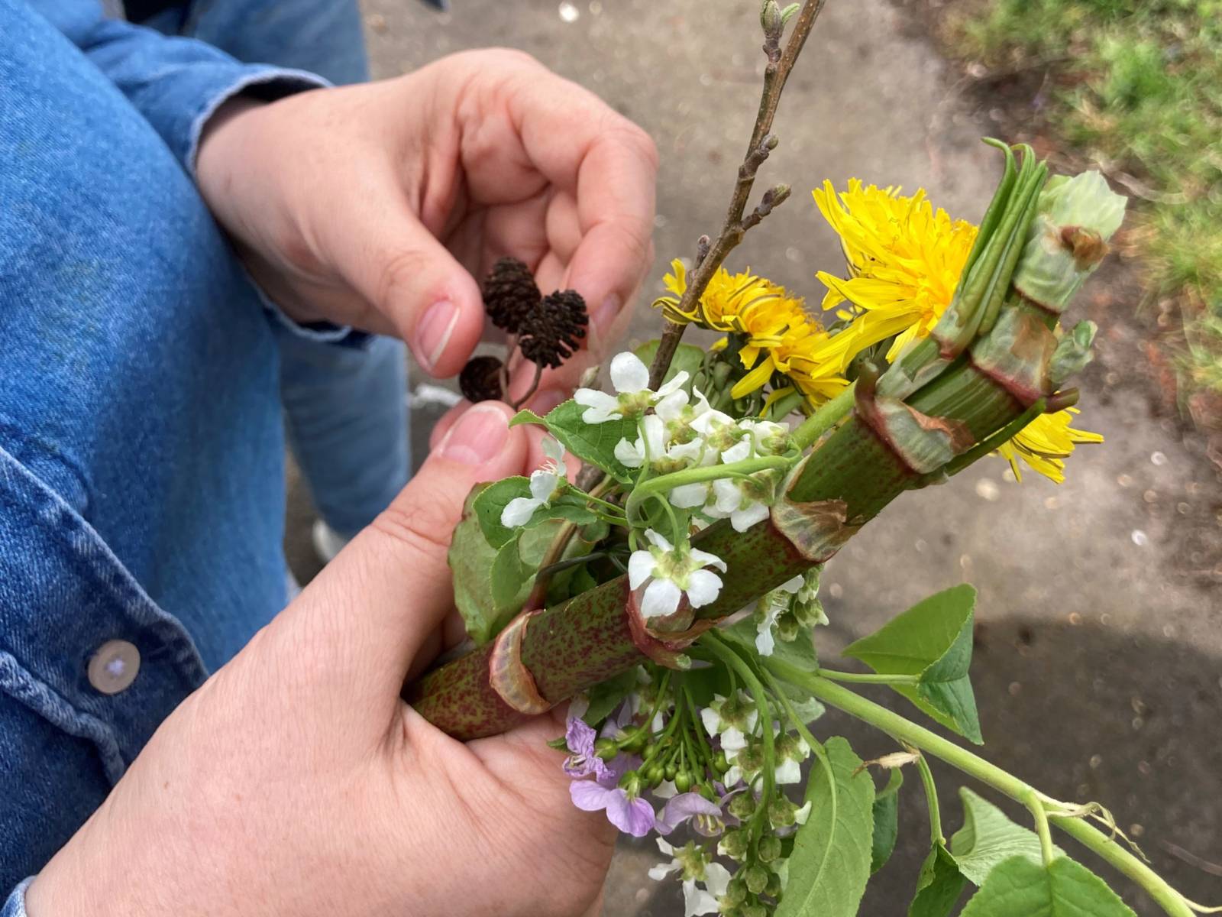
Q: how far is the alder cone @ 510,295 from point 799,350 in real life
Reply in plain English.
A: Looks like 6.6 centimetres.
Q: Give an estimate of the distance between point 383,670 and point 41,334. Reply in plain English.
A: Approximately 9.4 centimetres.
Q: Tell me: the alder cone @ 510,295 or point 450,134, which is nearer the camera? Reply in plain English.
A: The nearer one is the alder cone @ 510,295.
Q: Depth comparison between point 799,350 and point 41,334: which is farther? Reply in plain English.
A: point 41,334
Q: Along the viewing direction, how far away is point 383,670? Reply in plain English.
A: Approximately 19.5 centimetres.
